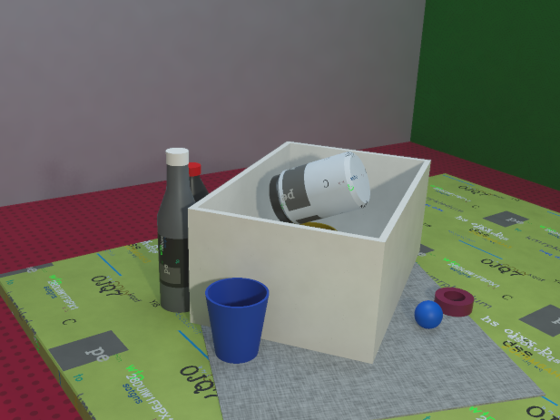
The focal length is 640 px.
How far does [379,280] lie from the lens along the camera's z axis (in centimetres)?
77.5

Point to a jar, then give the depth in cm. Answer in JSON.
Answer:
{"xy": [319, 189], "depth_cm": 91.8}

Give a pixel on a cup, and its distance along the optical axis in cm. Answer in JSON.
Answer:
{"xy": [237, 322], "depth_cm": 77.8}

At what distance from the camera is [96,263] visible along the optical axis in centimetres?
106.9

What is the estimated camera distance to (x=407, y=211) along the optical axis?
0.902 meters

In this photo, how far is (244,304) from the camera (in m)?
0.846

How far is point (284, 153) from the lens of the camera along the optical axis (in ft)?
3.741

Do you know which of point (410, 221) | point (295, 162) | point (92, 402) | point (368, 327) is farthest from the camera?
point (295, 162)

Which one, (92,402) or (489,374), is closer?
(92,402)

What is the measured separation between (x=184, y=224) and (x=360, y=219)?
0.396m

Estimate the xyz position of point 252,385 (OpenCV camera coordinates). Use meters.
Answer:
(-0.033, 0.210, 0.769)

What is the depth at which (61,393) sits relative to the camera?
2.213 meters

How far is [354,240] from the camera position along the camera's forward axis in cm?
77.0

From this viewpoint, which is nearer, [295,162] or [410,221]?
[410,221]

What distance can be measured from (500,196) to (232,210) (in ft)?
2.496

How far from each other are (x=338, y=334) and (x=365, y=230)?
1.229 feet

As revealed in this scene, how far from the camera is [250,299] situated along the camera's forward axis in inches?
33.14

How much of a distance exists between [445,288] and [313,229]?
29.9cm

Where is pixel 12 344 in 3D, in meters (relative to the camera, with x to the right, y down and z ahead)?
(-1.022, 0.513, 2.482)

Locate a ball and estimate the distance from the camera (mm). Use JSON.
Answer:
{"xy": [428, 314], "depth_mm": 880}
